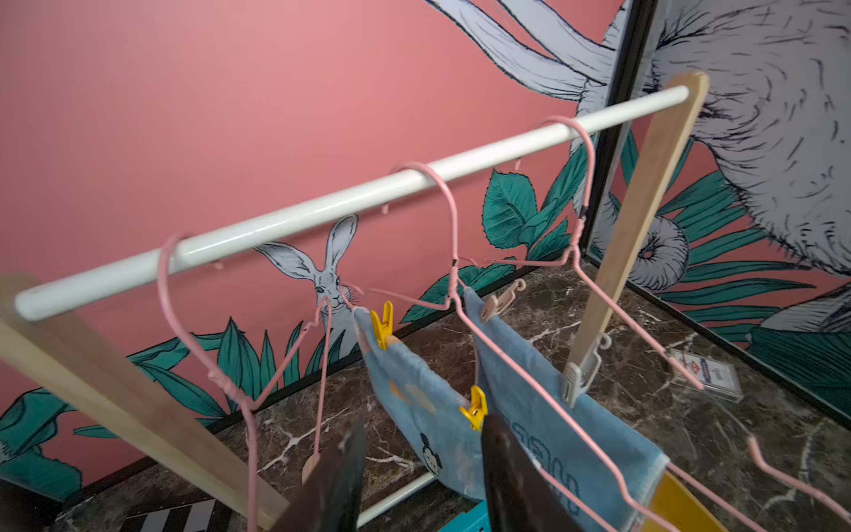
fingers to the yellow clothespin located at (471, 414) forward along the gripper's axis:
11.3 centimetres
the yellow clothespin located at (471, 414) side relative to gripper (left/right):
right
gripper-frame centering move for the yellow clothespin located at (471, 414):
4.7 centimetres to the right, 14.6 centimetres down
